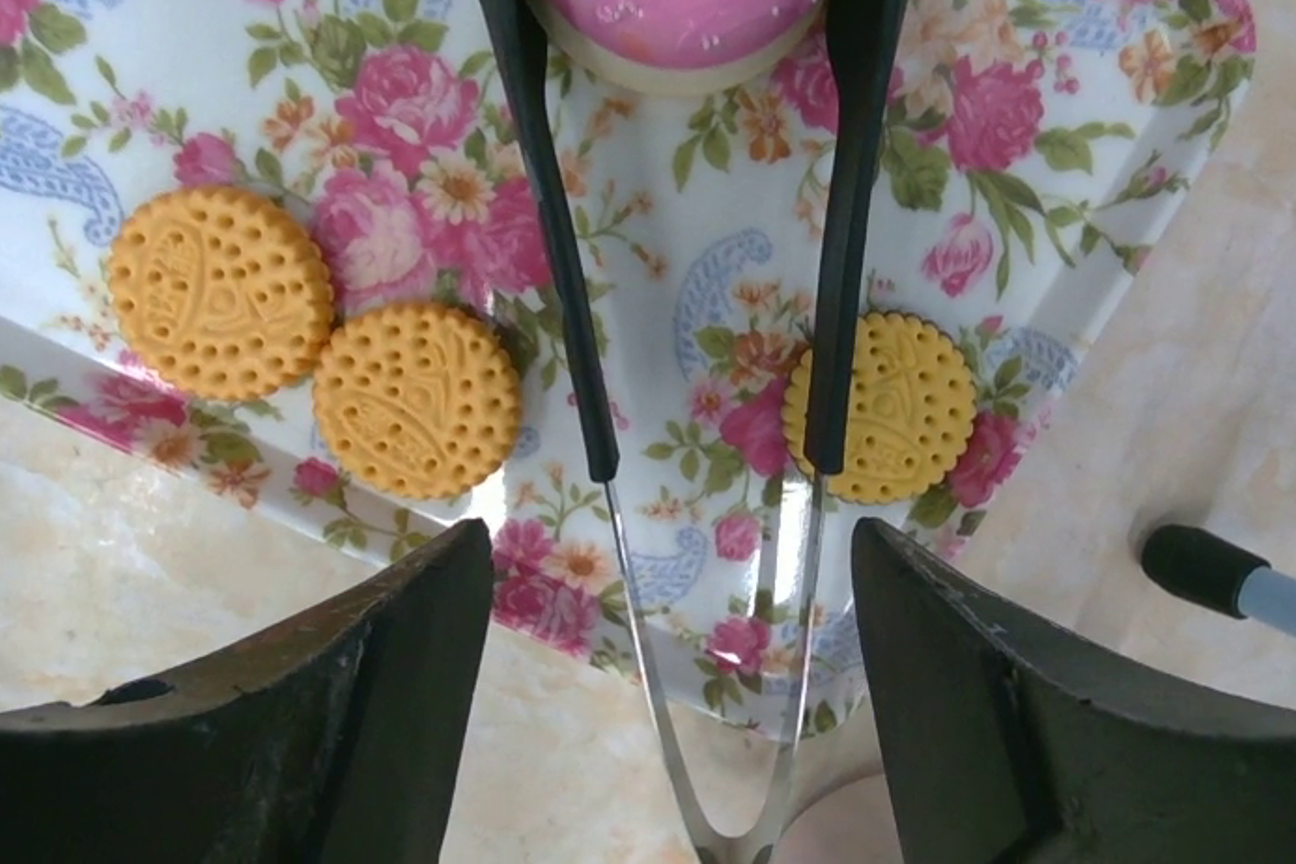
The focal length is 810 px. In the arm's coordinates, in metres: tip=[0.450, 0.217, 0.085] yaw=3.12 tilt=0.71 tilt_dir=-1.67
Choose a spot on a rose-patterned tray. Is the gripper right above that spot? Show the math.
Rose-patterned tray: at (112, 84)
Going straight down, the gripper lands at: (661, 464)
Error right in the picture ≈ -0.122 m
Error up in the picture ≈ 0.088 m
Picture right, in the arm's axes = (cos(yaw), sin(yaw)) = (cos(3.12), sin(3.12)) = (-1.000, 0.022)
Picture up, in the arm's axes = (-sin(yaw), cos(yaw)) = (-0.022, -1.000)
Move = error right × picture right + error up × picture up = -0.122 × (-1.000, 0.022) + 0.088 × (-0.022, -1.000) = (0.120, -0.091) m
Target = tip + move = (0.450, 0.217) + (0.120, -0.091) = (0.570, 0.126) m
Distance to move = √(0.120² + (-0.091)²) = 0.151 m
Lined up (within 0.02 m)? 0.151 ≥ 0.02, so no
